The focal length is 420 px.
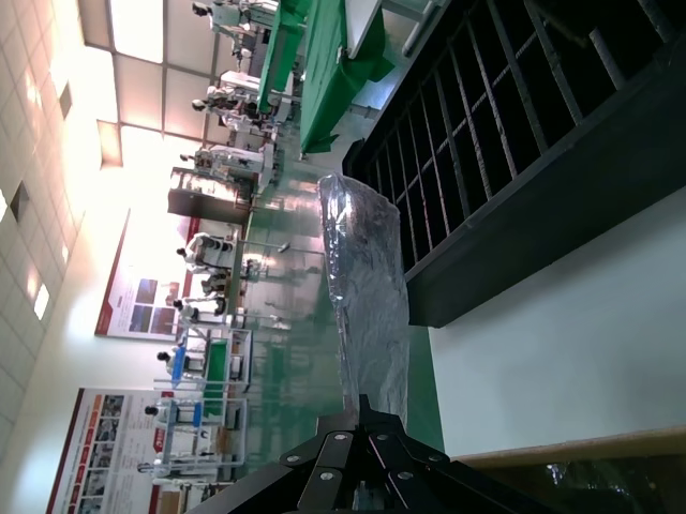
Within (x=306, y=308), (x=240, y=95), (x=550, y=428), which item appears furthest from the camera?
(x=240, y=95)

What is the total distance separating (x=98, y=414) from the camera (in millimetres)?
6907

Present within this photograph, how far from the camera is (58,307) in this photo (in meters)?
7.325

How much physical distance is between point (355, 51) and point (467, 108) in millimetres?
1201

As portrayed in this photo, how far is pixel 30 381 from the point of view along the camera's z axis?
6.759m

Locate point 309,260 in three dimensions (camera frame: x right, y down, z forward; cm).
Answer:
(-34.1, 6.3, 465.2)

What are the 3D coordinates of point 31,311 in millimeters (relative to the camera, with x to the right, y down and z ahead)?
(-4829, 878, 6512)

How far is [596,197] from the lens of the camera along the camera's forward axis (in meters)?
0.386

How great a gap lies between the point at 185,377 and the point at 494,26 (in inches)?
270.50

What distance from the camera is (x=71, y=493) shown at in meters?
6.360

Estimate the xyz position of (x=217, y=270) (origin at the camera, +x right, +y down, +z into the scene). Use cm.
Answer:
(-148.9, 18.6, 509.1)

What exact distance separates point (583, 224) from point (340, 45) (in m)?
1.423

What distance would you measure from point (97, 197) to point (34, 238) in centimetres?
222.5

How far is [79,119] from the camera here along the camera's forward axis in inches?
285.34

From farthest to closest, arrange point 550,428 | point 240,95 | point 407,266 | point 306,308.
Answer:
point 240,95 → point 306,308 → point 407,266 → point 550,428

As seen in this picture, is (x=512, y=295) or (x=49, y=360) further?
(x=49, y=360)

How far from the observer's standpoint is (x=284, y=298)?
5508 millimetres

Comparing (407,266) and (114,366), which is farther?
(114,366)

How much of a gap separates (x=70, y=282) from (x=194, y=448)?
3.795 m

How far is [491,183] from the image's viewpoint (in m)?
0.432

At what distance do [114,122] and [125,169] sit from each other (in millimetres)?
1063

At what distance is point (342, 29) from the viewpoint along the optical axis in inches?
65.06

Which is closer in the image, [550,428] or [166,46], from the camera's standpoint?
[550,428]
